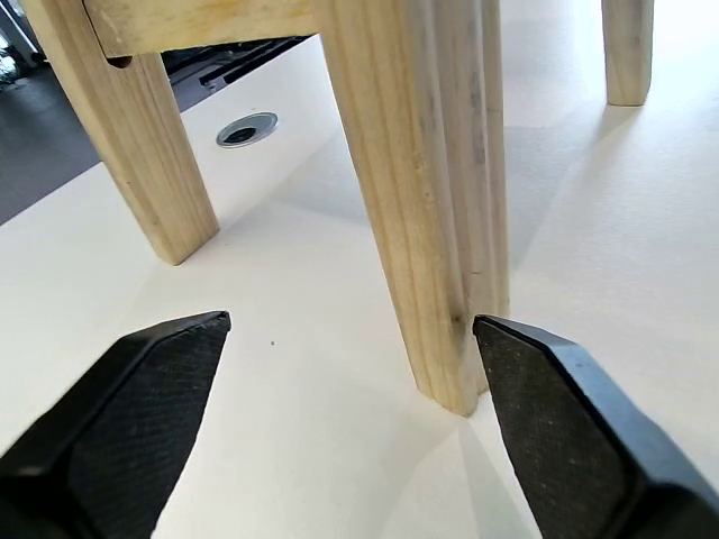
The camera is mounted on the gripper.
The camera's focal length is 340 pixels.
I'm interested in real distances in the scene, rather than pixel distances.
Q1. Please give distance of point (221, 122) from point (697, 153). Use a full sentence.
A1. Measured in 3D, the distance from point (221, 122) to point (697, 153) is 37.2 cm.

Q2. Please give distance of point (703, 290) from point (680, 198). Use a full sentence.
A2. Measured in 3D, the distance from point (703, 290) to point (680, 198) is 5.8 cm.

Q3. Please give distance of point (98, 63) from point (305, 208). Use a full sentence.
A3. Measured in 3D, the distance from point (98, 63) to point (305, 208) is 12.2 cm.

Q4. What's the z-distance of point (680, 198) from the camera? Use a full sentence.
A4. From where the picture was taken, point (680, 198) is about 16.2 cm away.

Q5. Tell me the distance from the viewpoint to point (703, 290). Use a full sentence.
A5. Seen from the camera, point (703, 290) lies at a depth of 13.1 cm.

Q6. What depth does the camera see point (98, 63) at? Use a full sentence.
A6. The range from the camera to point (98, 63) is 16.2 cm.

